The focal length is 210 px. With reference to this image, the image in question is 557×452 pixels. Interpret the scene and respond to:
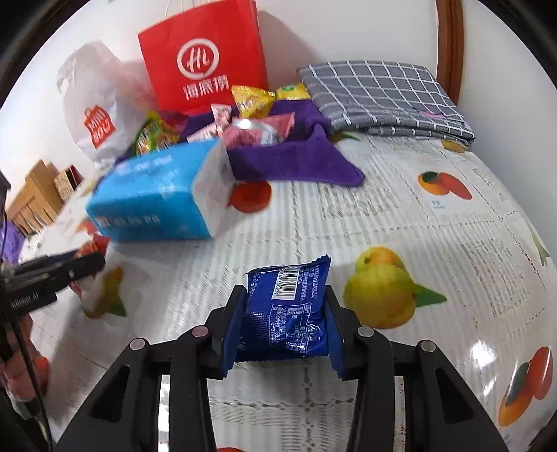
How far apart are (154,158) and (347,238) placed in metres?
0.200

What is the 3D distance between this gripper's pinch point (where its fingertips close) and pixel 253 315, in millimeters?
35

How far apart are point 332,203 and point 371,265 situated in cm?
7.3

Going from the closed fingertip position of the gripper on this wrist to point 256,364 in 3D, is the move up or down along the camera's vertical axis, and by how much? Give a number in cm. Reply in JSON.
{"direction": "down", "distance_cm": 3.7}

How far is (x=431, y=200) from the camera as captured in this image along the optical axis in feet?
0.600

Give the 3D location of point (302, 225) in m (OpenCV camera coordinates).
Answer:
(0.017, -0.009, 0.180)

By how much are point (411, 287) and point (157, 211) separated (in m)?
0.207

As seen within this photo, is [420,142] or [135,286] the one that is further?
[420,142]

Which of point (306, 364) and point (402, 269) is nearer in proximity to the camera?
point (306, 364)

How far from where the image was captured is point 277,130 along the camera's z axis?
22.8 cm

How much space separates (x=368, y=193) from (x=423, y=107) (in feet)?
1.015

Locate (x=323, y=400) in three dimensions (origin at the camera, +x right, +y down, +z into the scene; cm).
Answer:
(2.2, 9.0, 9.2)

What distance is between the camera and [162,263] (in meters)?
0.169

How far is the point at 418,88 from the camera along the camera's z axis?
319 millimetres

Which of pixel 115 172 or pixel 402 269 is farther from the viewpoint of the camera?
pixel 115 172

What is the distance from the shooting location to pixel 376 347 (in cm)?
6.4

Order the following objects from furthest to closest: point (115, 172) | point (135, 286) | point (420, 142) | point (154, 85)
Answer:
point (154, 85) → point (420, 142) → point (115, 172) → point (135, 286)

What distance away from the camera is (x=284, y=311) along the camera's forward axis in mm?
97

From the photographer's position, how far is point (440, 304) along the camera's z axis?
0.380ft

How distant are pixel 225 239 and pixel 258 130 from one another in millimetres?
128

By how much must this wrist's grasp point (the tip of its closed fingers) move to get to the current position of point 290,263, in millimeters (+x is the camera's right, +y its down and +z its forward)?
(5, -17, 27)

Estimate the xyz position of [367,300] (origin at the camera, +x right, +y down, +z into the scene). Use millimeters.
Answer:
(56, 42, 129)

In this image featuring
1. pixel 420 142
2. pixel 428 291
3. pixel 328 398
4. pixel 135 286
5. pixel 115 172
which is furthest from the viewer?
pixel 420 142

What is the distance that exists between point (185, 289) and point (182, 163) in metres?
0.102

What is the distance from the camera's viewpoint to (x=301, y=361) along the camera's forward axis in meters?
0.107

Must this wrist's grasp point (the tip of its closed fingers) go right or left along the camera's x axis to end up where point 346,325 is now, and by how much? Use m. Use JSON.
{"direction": "right", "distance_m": 0.024}

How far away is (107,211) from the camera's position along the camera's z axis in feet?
0.528
